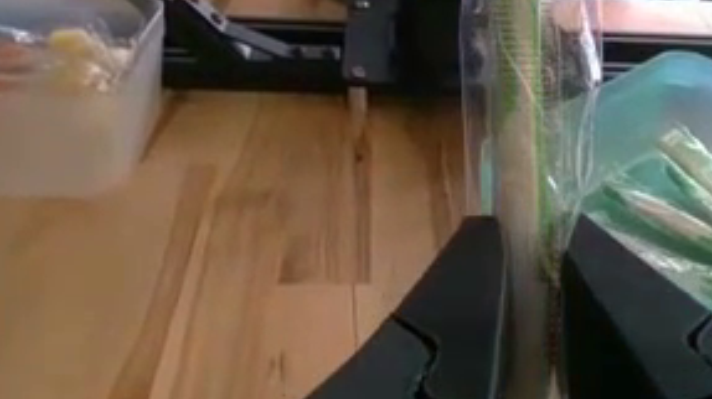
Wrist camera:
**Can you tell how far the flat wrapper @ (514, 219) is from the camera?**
9.7 centimetres

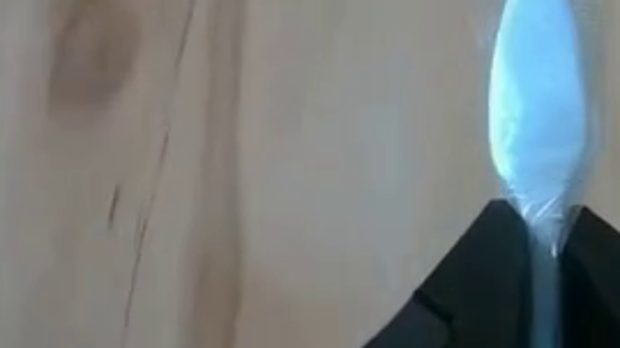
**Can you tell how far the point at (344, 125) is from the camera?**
16.3 centimetres

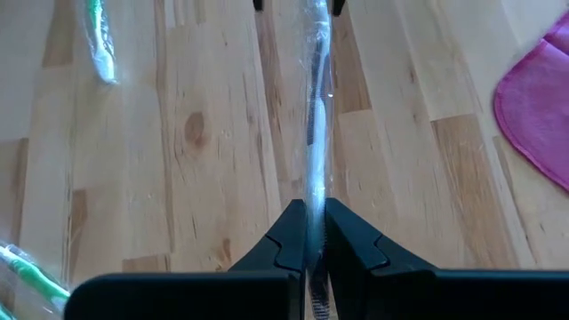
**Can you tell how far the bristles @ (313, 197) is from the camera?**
10.1 centimetres

